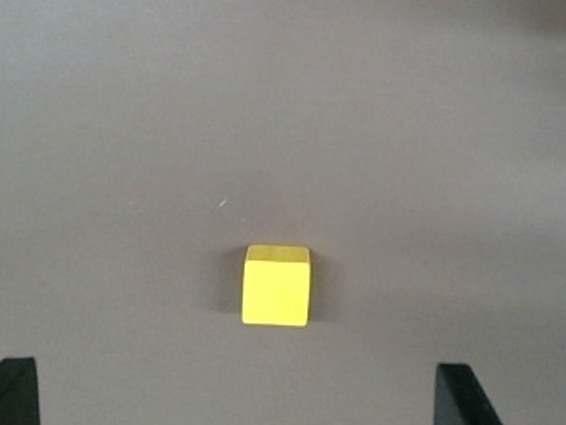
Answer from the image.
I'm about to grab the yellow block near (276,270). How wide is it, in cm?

5.0 cm

